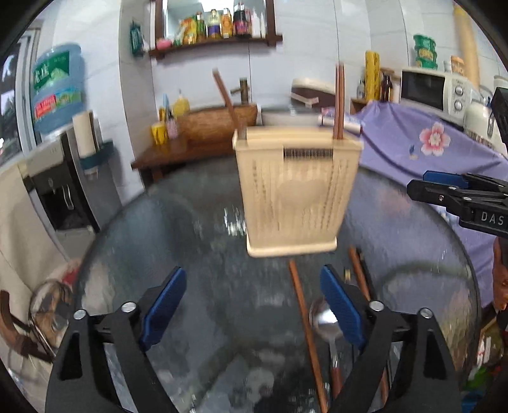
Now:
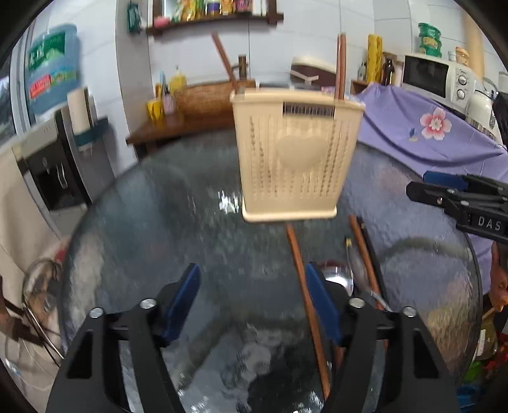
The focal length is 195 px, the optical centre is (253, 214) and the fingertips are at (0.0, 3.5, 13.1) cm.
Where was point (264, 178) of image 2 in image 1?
[267, 217]
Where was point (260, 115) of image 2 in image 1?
[262, 161]
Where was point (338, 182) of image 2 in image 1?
[337, 217]
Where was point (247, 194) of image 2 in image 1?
[251, 232]
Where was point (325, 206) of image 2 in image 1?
[326, 239]
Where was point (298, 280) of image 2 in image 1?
[299, 312]
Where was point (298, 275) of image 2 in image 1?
[299, 306]
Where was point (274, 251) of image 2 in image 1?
[277, 284]
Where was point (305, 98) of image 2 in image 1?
[305, 142]
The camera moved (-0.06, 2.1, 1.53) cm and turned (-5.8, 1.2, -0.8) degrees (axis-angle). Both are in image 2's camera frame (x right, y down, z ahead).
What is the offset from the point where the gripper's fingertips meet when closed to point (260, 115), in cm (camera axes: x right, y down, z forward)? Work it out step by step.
In image 1: (262, 161)
Lens distortion: too large to triangulate
Estimated depth: about 16.6 cm
Right of the camera: about 0.7 cm
Down from the camera: about -9.2 cm
From the fingertips = (right, down, depth) - fingertips = (0.7, -9.2, 16.6) - (0.0, 3.5, 13.1) = (0.7, -12.7, 3.5) cm
Between the fingers? no
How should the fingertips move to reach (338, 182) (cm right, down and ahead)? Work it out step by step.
In image 1: (337, 217)
Lens distortion: too large to triangulate
Estimated depth: about 22.2 cm
Right of the camera: about 10.4 cm
Down from the camera: about -3.9 cm
From the fingertips = (right, down, depth) - fingertips = (10.4, -3.9, 22.2) - (0.0, 3.5, 13.1) = (10.4, -7.4, 9.1) cm
Between the fingers? no
